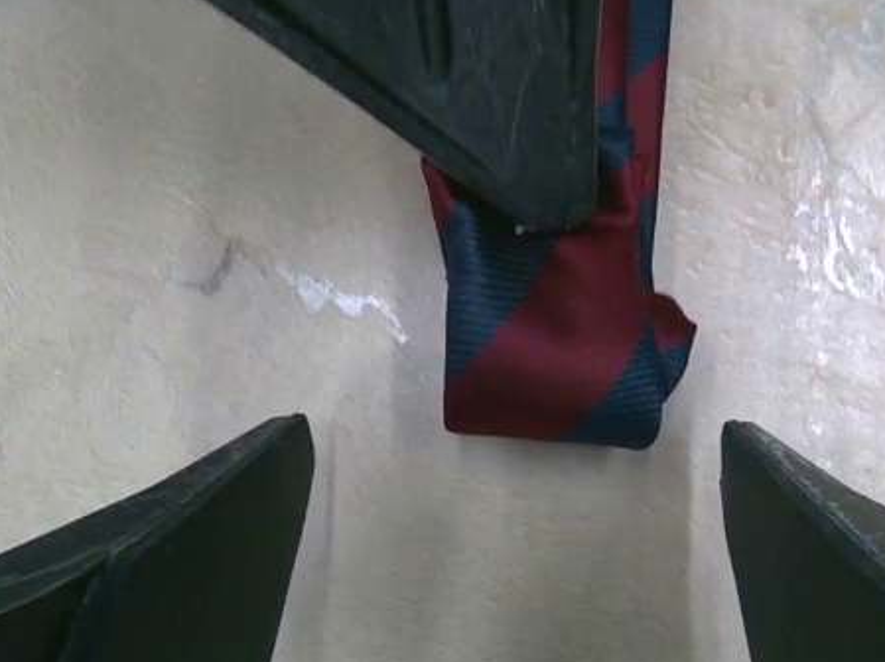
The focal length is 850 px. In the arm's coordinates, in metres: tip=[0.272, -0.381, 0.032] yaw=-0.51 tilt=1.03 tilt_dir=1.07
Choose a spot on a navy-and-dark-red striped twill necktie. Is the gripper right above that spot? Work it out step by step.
Navy-and-dark-red striped twill necktie: at (570, 339)
Going straight down, the gripper lands at: (513, 440)
Error right in the image ≈ 0.009 m
Error up in the image ≈ 0.017 m
Image right, in the arm's axes = (cos(yaw), sin(yaw)) = (cos(-0.51), sin(-0.51)) = (0.873, -0.488)
Image up, in the arm's axes = (-sin(yaw), cos(yaw)) = (0.488, 0.873)
Move = error right * image right + error up * image up = 0.009 * (0.873, -0.488) + 0.017 * (0.488, 0.873) = (0.016, 0.010) m
Goal = tip + move = (0.272, -0.381) + (0.016, 0.010) = (0.288, -0.371) m
Distance to move = sqrt(0.016^2 + 0.010^2) = 0.019 m
Lined up (within 0.02 m)? 0.019 < 0.02, so yes
